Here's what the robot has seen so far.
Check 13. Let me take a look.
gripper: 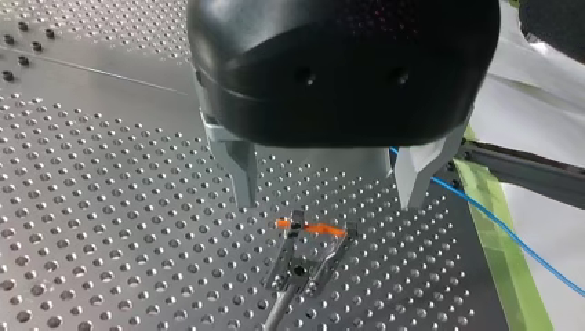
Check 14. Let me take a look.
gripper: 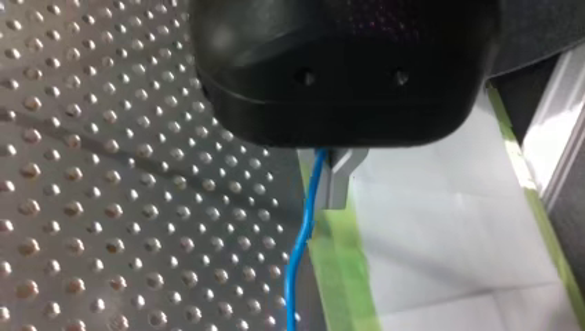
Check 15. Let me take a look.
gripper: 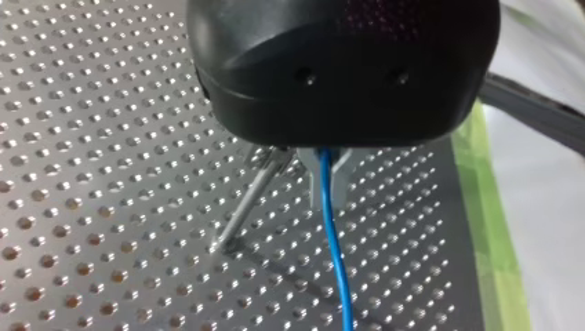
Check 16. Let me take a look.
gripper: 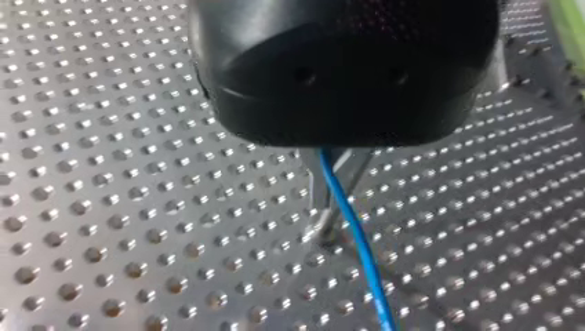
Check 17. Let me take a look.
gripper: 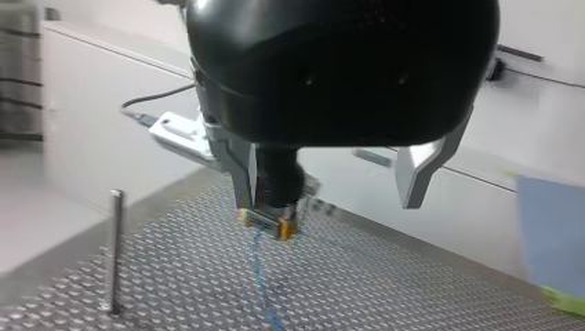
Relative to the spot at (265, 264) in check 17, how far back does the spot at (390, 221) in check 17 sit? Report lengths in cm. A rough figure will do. Measured from the camera, the spot at (390, 221) in check 17 sits behind the spot at (265, 264) in check 17 by 69 centimeters.
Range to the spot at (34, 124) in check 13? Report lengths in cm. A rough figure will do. In camera coordinates, the spot at (34, 124) in check 13 has a depth of 39 centimeters.
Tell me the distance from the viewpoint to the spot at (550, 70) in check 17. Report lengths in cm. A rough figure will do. The spot at (550, 70) in check 17 appears at a camera distance of 126 centimeters.
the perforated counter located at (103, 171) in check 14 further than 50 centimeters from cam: nope
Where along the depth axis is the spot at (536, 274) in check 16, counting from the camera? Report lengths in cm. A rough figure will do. The spot at (536, 274) in check 16 is at a depth of 26 centimeters.
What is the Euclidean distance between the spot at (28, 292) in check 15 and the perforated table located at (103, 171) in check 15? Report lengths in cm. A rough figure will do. Going straight from the spot at (28, 292) in check 15 to the perforated table located at (103, 171) in check 15 covers 9 centimeters.
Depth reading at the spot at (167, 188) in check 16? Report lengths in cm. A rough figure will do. The depth of the spot at (167, 188) in check 16 is 23 centimeters.
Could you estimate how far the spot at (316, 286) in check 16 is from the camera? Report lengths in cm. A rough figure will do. The photo places the spot at (316, 286) in check 16 at a depth of 22 centimeters.
